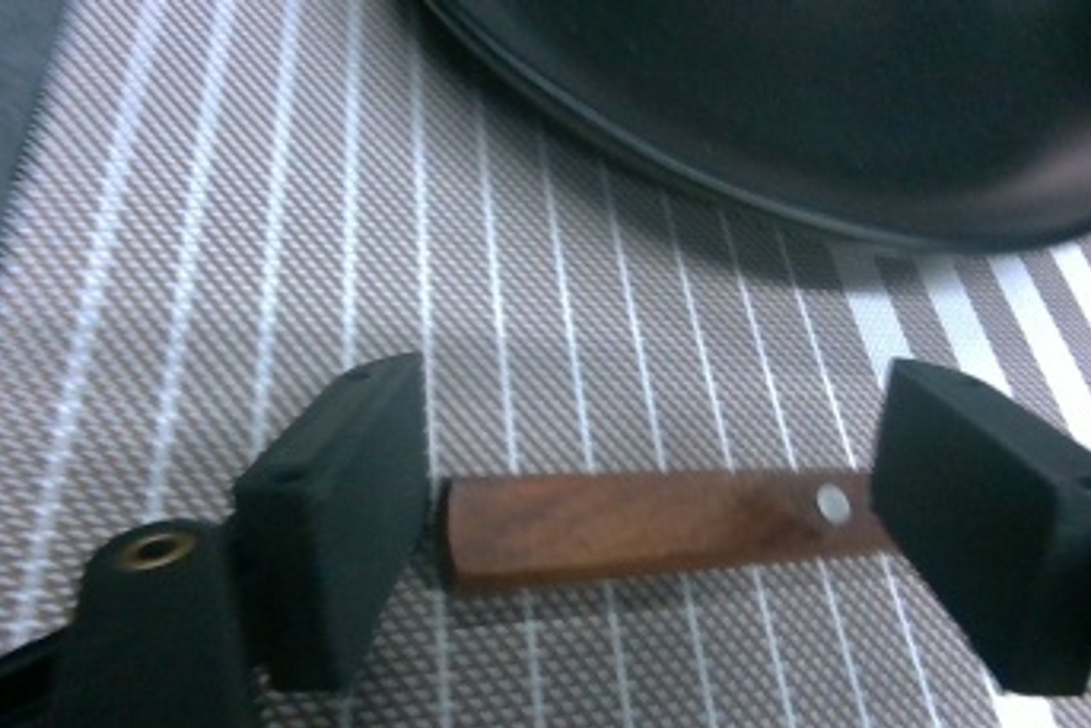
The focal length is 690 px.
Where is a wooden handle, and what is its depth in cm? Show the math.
Location: (570, 529)
Edge pixels: (666, 476), (668, 571)
Size in the image = √((668 - 666)² + (571 - 476)²) = 95 px
True size ≈ 1.4 cm
Distance from the camera = focal length × true size / size in the image = 690 × 1.4 / 95 = 10.2 cm
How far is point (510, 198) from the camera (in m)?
0.141
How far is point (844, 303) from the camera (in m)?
0.150
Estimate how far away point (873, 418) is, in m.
0.137
